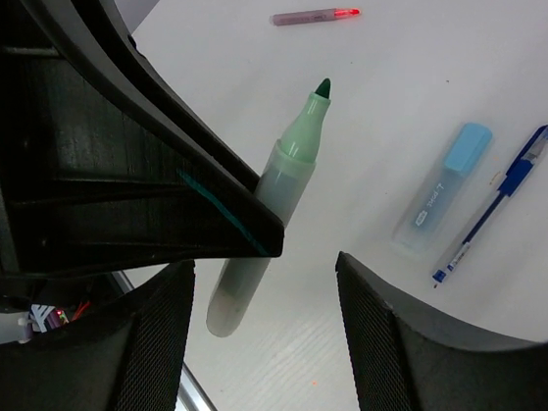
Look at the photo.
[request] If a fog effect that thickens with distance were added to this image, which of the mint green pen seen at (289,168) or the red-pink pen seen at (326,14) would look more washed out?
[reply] The red-pink pen.
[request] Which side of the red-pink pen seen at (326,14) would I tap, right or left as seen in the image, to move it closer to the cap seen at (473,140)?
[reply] Left.
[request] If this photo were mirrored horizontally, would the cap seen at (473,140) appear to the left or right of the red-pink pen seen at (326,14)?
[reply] Left.
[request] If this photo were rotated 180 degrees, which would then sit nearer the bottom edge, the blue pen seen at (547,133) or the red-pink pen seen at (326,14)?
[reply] The red-pink pen.
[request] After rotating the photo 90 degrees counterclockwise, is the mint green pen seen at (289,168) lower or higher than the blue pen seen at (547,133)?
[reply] Lower.
